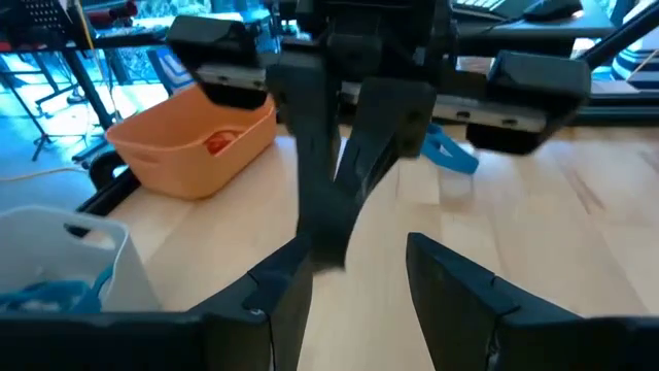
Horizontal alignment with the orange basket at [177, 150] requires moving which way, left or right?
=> left
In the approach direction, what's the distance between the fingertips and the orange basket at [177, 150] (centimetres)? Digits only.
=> 24.0
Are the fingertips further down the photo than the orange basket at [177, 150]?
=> yes
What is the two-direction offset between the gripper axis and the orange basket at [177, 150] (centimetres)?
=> left 17.1, then down 2.5
